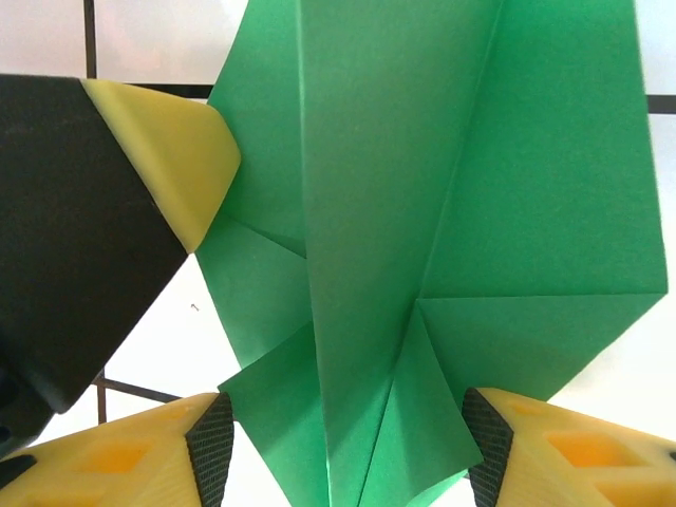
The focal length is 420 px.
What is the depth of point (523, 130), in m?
0.085
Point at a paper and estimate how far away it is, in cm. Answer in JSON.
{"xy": [447, 176], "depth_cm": 9.0}
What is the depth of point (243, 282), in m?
0.119
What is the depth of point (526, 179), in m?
0.086
